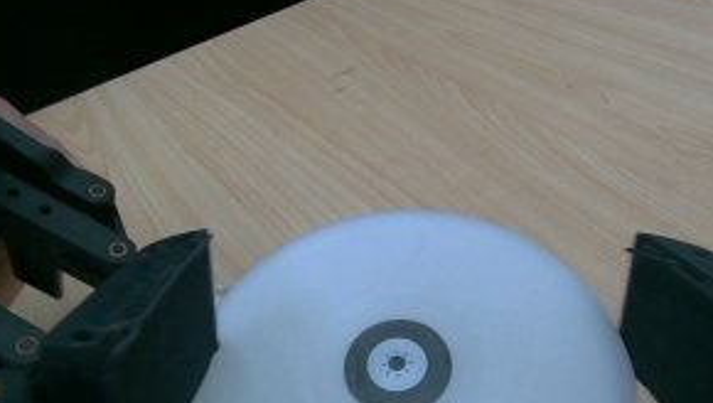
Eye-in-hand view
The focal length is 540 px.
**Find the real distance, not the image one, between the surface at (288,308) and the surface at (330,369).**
0.6 inches

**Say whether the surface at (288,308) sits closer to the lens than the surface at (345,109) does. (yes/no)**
Yes

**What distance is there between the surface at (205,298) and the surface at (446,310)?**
1.5 inches

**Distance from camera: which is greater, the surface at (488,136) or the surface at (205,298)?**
The surface at (488,136)

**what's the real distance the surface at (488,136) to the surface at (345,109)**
4.1 inches

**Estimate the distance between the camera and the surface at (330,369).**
3.3 inches

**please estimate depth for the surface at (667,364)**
3.1 inches

